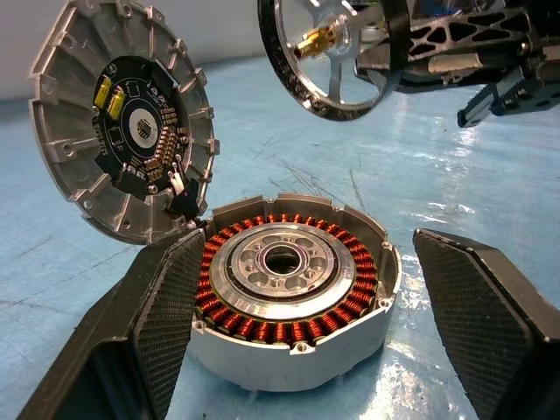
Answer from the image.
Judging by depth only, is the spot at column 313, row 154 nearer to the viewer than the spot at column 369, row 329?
No.
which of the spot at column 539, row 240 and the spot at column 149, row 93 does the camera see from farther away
The spot at column 539, row 240.
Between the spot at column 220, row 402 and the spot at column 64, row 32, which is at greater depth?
The spot at column 220, row 402.
